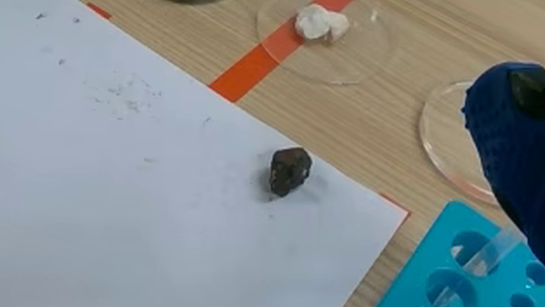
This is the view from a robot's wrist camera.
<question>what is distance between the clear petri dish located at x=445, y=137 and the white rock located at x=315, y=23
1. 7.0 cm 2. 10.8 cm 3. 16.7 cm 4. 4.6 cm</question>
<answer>2</answer>
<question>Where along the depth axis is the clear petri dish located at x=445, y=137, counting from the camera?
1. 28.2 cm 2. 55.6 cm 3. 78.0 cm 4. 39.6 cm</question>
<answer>4</answer>
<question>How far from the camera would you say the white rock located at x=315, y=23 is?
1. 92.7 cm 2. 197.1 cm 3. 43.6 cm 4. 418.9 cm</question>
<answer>3</answer>
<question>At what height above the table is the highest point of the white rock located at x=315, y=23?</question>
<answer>1.6 cm</answer>
